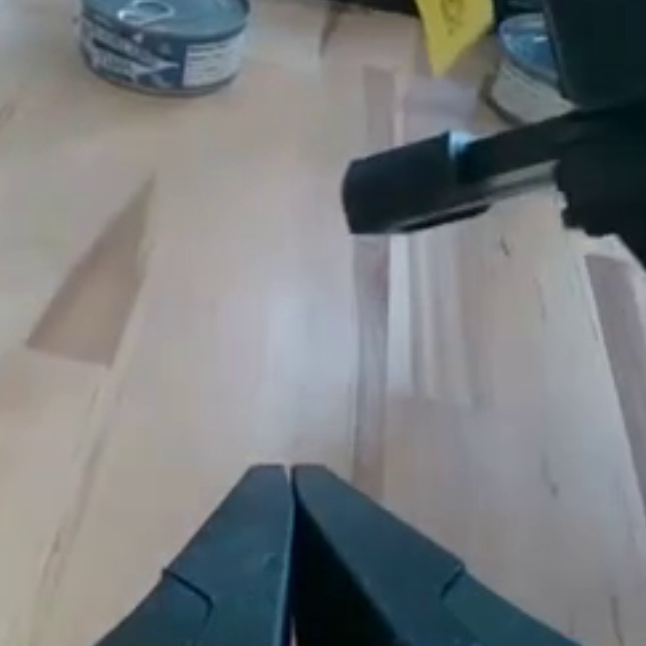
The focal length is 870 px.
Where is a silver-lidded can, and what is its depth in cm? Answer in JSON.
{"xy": [166, 14], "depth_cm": 41.4}
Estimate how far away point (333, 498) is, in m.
0.09
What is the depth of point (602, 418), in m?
0.31
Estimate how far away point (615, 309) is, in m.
0.36
